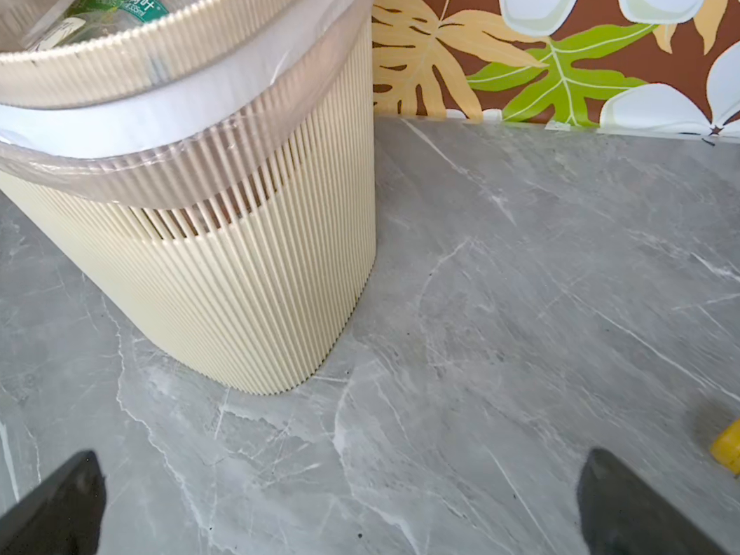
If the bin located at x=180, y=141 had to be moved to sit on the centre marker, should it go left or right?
right
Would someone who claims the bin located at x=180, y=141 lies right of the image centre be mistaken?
yes
